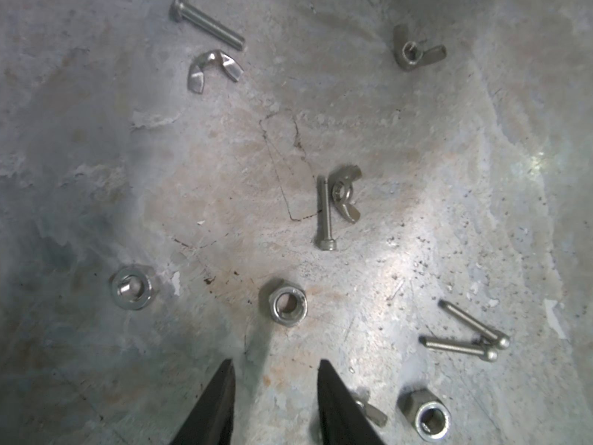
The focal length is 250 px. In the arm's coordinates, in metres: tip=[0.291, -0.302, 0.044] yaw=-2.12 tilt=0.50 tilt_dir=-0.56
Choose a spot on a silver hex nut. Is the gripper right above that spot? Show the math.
Silver hex nut: at (287, 303)
Where the gripper would land: (277, 326)
Gap right in the image ≈ 0.006 m
Gap up in the image ≈ 0.012 m
Image right, in the arm's axes = (cos(yaw), sin(yaw)) = (cos(-2.12), sin(-2.12)) = (-0.522, -0.853)
Image up, in the arm's axes = (-sin(yaw), cos(yaw)) = (0.853, -0.522)
Move = gap right · image right + gap up · image up = 0.006 · (-0.522, -0.853) + 0.012 · (0.853, -0.522) = (0.007, -0.011) m
Target = tip + move = (0.291, -0.302) + (0.007, -0.011) = (0.298, -0.313) m
Length of the move = √(0.007² + (-0.011)²) = 0.013 m
Lined up (within 0.02 m)? 0.013 < 0.02, so yes
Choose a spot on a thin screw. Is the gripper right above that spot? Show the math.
Thin screw: at (325, 212)
Where the gripper would land: (277, 326)
Gap right in the image ≈ 0.026 m
Gap up in the image ≈ 0.057 m
Image right, in the arm's axes = (cos(yaw), sin(yaw)) = (cos(-2.12), sin(-2.12)) = (-0.522, -0.853)
Image up, in the arm's axes = (-sin(yaw), cos(yaw)) = (0.853, -0.522)
Move = gap right · image right + gap up · image up = 0.026 · (-0.522, -0.853) + 0.057 · (0.853, -0.522) = (0.035, -0.052) m
Target = tip + move = (0.291, -0.302) + (0.035, -0.052) = (0.326, -0.354) m
Length of the move = √(0.035² + (-0.052)²) = 0.063 m
Lined up (within 0.02 m)? 0.063 ≥ 0.02, so no
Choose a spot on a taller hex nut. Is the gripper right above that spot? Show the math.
Taller hex nut: at (428, 418)
Where the gripper would land: (277, 326)
Gap right in the image ≈ 0.080 m
Gap up in the image ≈ -0.045 m
Image right, in the arm's axes = (cos(yaw), sin(yaw)) = (cos(-2.12), sin(-2.12)) = (-0.522, -0.853)
Image up, in the arm's axes = (-sin(yaw), cos(yaw)) = (0.853, -0.522)
Move = gap right · image right + gap up · image up = 0.080 · (-0.522, -0.853) + (-0.045) · (0.853, -0.522) = (-0.080, -0.045) m
Target = tip + move = (0.291, -0.302) + (-0.080, -0.045) = (0.211, -0.347) m
Length of the move = √((-0.080)² + (-0.045)²) = 0.092 m
Lined up (within 0.02 m)? 0.092 ≥ 0.02, so no
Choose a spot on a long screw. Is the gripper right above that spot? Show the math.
Long screw: at (207, 26)
Where the gripper would land: (277, 326)
Gap right in the image ≈ -0.035 m
Gap up in the image ≈ 0.146 m
Image right, in the arm's axes = (cos(yaw), sin(yaw)) = (cos(-2.12), sin(-2.12)) = (-0.522, -0.853)
Image up, in the arm's axes = (-sin(yaw), cos(yaw)) = (0.853, -0.522)
Move = gap right · image right + gap up · image up = -0.035 · (-0.522, -0.853) + 0.146 · (0.853, -0.522) = (0.143, -0.046) m
Target = tip + move = (0.291, -0.302) + (0.143, -0.046) = (0.434, -0.348) m
Length of the move = √(0.143² + (-0.046)²) = 0.150 m
Lined up (within 0.02 m)? 0.150 ≥ 0.02, so no
